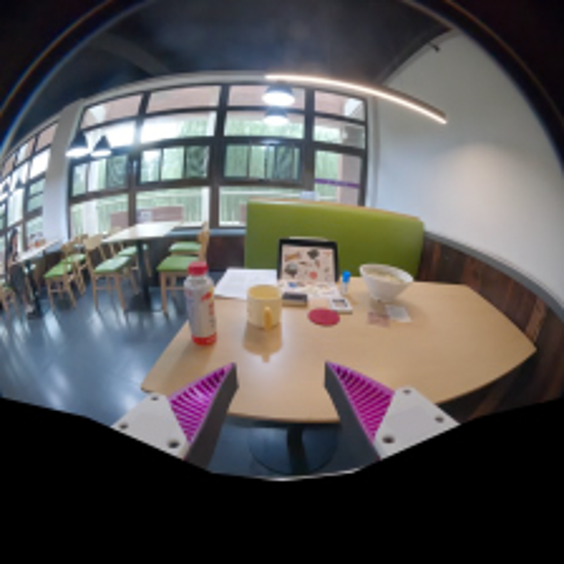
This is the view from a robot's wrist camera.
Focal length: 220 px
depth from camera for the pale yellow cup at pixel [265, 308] 50.1 cm
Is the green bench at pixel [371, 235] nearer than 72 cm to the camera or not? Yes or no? No
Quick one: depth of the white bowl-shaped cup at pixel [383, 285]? 65.7 cm
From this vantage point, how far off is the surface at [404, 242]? 141.3 cm
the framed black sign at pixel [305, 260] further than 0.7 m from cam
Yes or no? Yes
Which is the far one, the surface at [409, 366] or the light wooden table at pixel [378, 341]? The light wooden table at pixel [378, 341]
